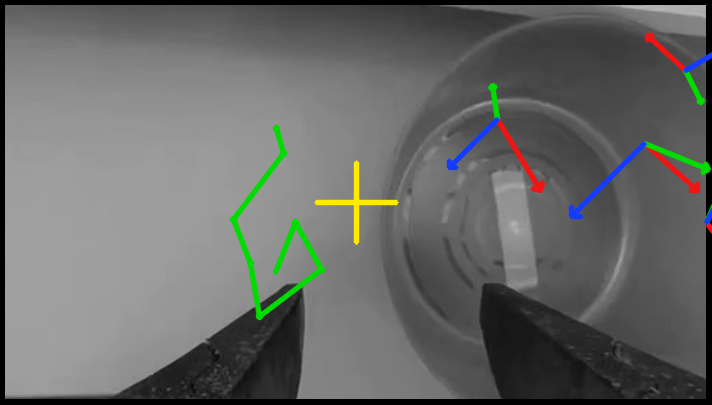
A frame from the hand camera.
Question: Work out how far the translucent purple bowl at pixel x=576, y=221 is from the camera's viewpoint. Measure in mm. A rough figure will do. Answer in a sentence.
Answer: The depth of the translucent purple bowl at pixel x=576, y=221 is 179 mm.

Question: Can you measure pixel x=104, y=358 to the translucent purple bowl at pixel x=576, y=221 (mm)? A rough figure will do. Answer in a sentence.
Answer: The Euclidean distance from pixel x=104, y=358 to the translucent purple bowl at pixel x=576, y=221 measures 178 mm.

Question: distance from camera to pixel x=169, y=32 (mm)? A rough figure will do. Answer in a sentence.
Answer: The distance from the camera to pixel x=169, y=32 is 161 mm.

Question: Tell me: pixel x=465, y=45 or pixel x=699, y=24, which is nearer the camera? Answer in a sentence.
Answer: Of pixel x=699, y=24 and pixel x=465, y=45, the one nearer the lens is pixel x=699, y=24.

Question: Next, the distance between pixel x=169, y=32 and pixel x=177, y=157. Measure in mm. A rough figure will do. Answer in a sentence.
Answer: As the crow flies, pixel x=169, y=32 to pixel x=177, y=157 is 43 mm.

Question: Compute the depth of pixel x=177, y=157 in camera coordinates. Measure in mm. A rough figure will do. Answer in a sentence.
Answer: In this image, the depth of pixel x=177, y=157 is roughly 159 mm.

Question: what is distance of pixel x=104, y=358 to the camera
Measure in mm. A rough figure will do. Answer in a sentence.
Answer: Pixel x=104, y=358 is at a depth of 151 mm.

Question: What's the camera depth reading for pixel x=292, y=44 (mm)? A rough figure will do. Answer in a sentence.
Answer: From the viewpoint of this photo, pixel x=292, y=44 is 168 mm away.

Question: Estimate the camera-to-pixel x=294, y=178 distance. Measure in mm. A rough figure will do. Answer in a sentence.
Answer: In this image, the depth of pixel x=294, y=178 is roughly 167 mm.

